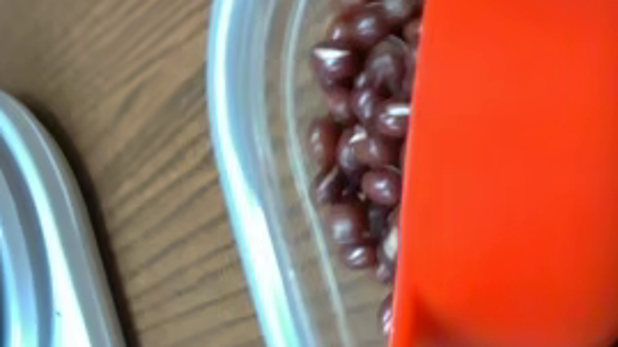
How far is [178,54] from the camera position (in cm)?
25.8

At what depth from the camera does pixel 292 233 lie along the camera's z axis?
12.0cm

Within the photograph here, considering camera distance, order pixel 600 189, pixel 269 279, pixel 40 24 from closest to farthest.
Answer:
pixel 600 189, pixel 269 279, pixel 40 24

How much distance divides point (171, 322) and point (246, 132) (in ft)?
0.58

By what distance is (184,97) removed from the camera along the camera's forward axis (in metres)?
0.26

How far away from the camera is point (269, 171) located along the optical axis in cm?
12.0

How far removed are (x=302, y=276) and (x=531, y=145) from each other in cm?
5.0

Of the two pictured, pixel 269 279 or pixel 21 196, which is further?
pixel 21 196

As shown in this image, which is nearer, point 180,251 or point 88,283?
point 180,251

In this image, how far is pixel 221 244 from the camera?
0.25 metres

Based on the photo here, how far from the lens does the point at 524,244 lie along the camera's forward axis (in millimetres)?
80

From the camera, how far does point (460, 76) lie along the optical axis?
8.1 centimetres

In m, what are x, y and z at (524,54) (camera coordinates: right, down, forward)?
(0.024, -0.013, 0.080)

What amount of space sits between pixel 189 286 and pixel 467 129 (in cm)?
20.3

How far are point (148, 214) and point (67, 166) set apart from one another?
0.05 meters

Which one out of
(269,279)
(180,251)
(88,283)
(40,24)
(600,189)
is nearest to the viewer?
(600,189)

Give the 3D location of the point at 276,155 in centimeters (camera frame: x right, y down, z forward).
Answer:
(-0.5, -0.3, 12.1)

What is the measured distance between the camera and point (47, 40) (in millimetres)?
325

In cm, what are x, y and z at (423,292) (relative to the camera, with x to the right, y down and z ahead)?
(1.3, 1.3, 8.2)

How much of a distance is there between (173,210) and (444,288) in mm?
199

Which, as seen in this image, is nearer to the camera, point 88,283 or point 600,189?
point 600,189

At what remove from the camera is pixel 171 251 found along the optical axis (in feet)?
0.90
